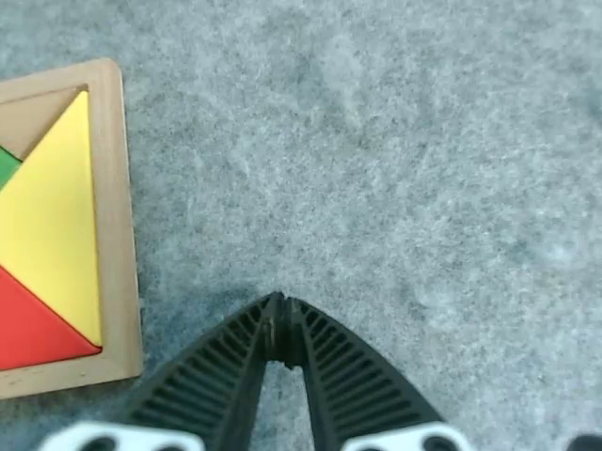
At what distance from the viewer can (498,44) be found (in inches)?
6.22

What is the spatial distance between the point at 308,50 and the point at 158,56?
0.201 feet

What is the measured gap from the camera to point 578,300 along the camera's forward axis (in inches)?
5.33

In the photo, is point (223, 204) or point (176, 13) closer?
point (223, 204)

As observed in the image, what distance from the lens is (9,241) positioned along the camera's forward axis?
150 mm

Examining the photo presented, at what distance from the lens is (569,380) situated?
13.0cm

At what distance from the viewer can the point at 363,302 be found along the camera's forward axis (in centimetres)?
14.3

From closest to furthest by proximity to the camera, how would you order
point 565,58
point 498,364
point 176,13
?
point 498,364 < point 565,58 < point 176,13

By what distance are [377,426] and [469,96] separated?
0.121 m

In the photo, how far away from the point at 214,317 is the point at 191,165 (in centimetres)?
5.7

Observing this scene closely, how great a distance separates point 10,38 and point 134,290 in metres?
0.130

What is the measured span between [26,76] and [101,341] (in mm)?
110

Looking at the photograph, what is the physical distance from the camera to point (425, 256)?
5.66 inches

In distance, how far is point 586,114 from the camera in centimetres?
14.9

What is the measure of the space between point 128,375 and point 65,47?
0.138m

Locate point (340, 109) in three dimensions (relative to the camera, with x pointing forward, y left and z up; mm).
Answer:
(159, -11, 44)

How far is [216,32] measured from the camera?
0.173 metres

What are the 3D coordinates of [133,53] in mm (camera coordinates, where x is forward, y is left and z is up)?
(175, 73, 71)

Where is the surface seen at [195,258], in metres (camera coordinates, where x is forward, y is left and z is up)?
(0.152, 0.042, -0.012)

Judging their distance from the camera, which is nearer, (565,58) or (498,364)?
(498,364)

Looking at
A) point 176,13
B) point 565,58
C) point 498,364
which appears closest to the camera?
point 498,364

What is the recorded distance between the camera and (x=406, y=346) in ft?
0.453
